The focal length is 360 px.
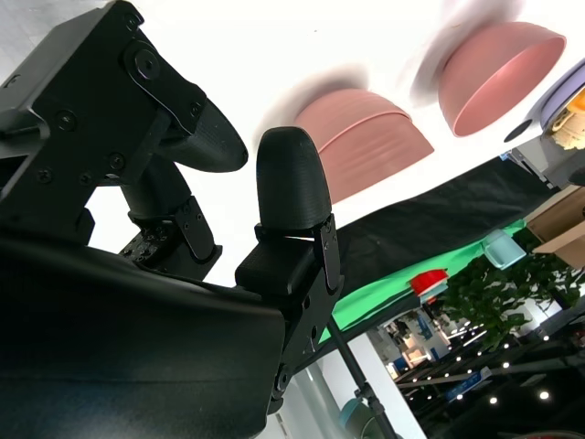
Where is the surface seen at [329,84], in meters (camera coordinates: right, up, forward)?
(0.029, 0.117, 0.306)

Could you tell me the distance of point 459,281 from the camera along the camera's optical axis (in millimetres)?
3931

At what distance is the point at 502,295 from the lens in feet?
12.44

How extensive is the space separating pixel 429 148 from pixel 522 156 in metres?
0.92

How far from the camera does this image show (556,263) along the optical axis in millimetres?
3488

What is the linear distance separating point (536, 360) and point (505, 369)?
1.328ft

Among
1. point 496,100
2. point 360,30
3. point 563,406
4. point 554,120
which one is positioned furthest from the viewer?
point 563,406

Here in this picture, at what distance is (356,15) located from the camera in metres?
0.26

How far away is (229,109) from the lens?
270 mm

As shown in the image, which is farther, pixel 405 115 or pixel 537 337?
pixel 537 337

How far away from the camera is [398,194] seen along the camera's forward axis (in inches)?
25.68

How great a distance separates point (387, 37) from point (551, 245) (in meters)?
2.06

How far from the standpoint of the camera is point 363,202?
0.59 meters

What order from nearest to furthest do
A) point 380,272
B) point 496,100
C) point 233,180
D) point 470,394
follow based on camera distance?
point 233,180
point 496,100
point 380,272
point 470,394

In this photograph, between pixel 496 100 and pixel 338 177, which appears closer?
pixel 338 177

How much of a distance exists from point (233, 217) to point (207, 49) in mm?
217

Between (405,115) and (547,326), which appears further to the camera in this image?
(547,326)

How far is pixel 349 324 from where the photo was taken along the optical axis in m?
1.03

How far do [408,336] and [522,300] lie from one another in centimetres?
193.8

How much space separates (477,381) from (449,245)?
203.88 inches

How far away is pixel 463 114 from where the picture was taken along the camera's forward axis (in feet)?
1.28

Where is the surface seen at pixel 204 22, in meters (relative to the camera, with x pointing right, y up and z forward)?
(-0.052, 0.114, 0.204)

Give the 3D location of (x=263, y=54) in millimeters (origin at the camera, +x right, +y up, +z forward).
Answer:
(-21, 114, 244)
